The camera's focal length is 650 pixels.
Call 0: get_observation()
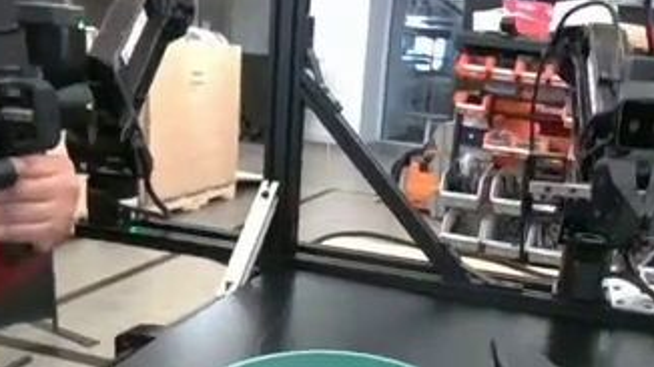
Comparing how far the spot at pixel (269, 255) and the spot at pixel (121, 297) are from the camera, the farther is the spot at pixel (121, 297).
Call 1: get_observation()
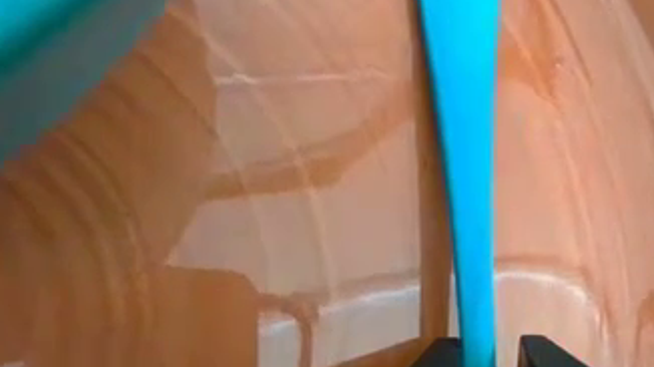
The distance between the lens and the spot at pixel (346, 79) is 11 centimetres.
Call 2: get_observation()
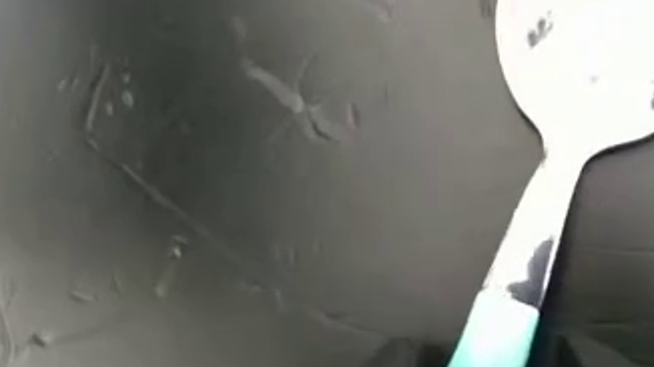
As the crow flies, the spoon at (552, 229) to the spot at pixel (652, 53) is 3 centimetres.
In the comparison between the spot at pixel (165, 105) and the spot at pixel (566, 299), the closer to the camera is the spot at pixel (566, 299).
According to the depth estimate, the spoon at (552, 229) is 9 centimetres from the camera.
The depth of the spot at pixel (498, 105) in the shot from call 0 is 219 centimetres.
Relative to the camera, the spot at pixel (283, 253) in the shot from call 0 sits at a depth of 79 centimetres.
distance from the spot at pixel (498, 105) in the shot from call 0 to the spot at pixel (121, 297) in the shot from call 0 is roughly 186 centimetres
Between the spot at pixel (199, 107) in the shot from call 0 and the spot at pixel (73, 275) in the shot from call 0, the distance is 114 centimetres.
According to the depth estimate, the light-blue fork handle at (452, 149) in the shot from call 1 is 11 centimetres from the camera.
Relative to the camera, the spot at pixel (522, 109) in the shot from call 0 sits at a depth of 217 centimetres.
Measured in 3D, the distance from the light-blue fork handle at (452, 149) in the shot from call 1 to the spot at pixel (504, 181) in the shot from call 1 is 1 centimetre.
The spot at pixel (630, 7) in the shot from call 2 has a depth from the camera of 9 centimetres.
